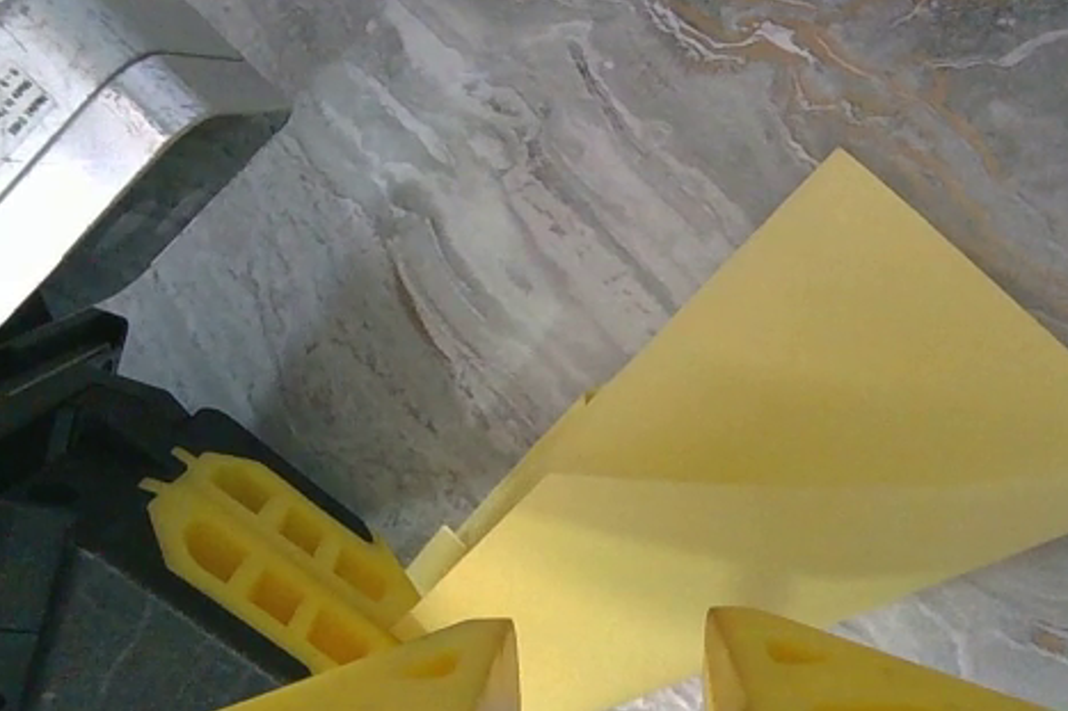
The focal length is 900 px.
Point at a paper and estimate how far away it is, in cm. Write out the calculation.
Position in the image: (851, 426)
Endpoints: (740, 252), (877, 603)
Size in the image = √((877 − 740)² + (603 − 252)²) = 377 px
Real size ≈ 6.4 cm
Depth = focal length × real size ÷ size in the image = 900 × 6.4 ÷ 377 = 15.3 cm
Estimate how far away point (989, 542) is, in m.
0.145
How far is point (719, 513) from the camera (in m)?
0.154
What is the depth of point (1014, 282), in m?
0.145
